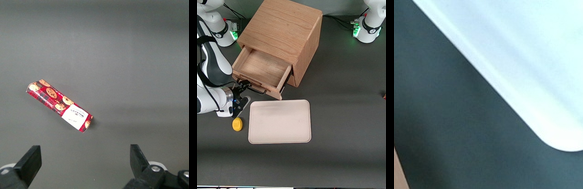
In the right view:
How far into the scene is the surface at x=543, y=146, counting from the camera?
338 millimeters
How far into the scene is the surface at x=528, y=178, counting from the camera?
350 millimeters
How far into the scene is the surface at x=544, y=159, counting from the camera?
340 millimeters
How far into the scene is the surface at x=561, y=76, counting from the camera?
318 millimeters
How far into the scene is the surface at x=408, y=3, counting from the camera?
364 millimeters
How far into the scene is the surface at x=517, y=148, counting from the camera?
349 millimeters
